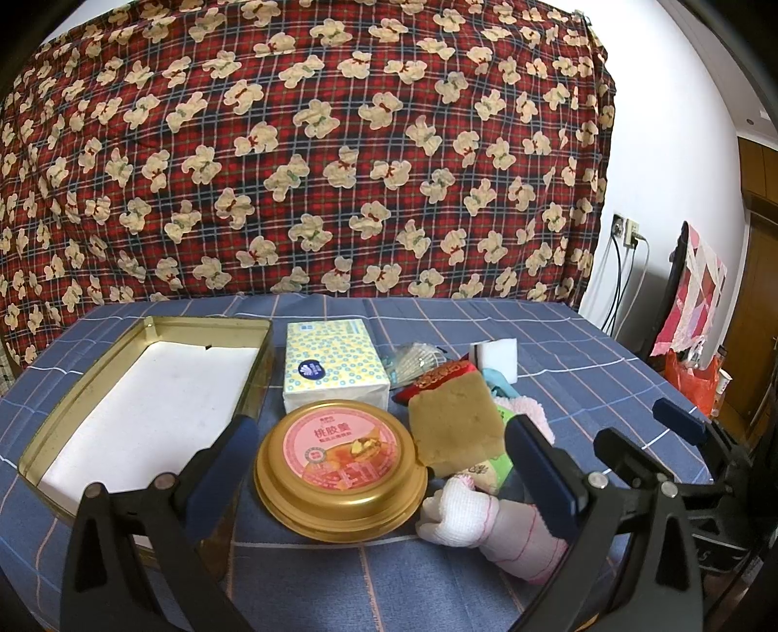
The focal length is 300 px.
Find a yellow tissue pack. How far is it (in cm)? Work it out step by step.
Position in the image: (331, 362)
Endpoints: (285, 367), (381, 363)
Apparent size = √((381 - 285)² + (367 - 363)²) = 96 px
Physical size ≈ 8.9 cm
Depth = focal length · physical size / apparent size = 300 · 8.9 / 96 = 27.8 cm
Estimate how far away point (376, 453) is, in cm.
18.1
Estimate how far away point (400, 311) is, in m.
0.536
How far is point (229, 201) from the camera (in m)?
0.424
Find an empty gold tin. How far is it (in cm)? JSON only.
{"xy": [141, 389], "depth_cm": 25.0}
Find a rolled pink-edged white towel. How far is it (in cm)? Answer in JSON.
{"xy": [491, 528], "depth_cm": 14.2}
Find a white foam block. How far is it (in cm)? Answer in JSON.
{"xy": [496, 358], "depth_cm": 31.8}
